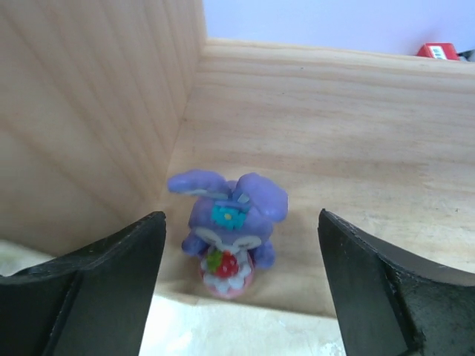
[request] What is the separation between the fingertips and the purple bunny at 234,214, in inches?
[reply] 1.3 inches
